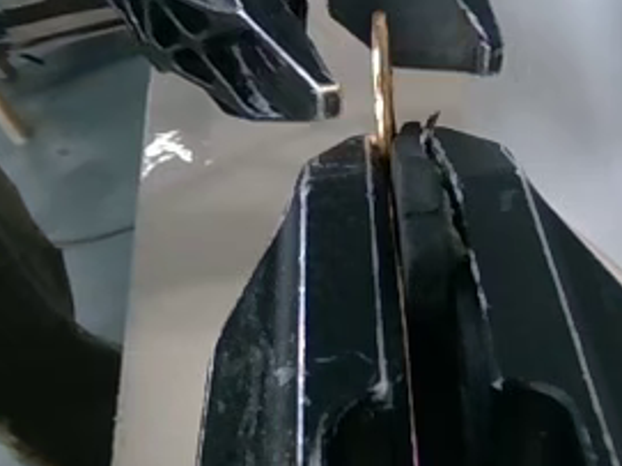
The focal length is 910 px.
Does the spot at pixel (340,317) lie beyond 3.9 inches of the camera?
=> no
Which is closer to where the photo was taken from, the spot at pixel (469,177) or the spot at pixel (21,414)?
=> spot at pixel (469,177)
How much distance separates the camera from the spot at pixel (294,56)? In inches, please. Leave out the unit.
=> 5.1
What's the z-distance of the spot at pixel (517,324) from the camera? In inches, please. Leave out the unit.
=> 2.6
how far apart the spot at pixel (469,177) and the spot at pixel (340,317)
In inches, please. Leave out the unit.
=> 0.8
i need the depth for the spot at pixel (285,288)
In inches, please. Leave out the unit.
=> 2.8
